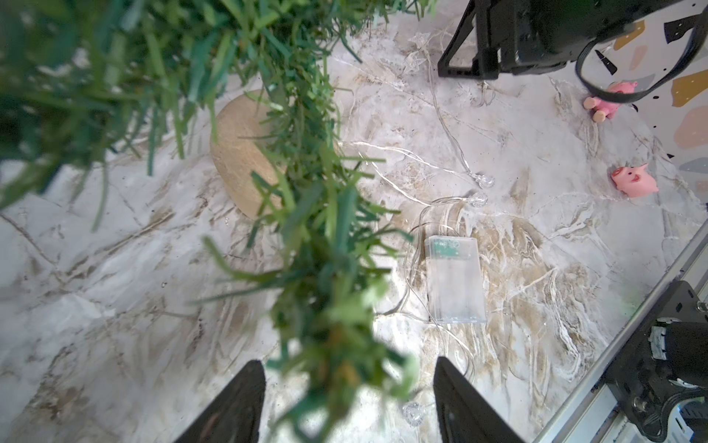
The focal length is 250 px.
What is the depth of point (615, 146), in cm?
38.0
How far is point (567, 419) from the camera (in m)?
0.253
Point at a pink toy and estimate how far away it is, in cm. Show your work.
Position in the image: (632, 180)
Endpoints: (629, 167), (639, 196)
Size in pixels = sqrt((639 - 629)**2 + (196 - 167)**2) = 31 px
True size ~ 4.1 cm
Depth = focal length * true size / size in pixels = 250 * 4.1 / 31 = 33.1 cm
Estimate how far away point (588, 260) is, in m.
0.311
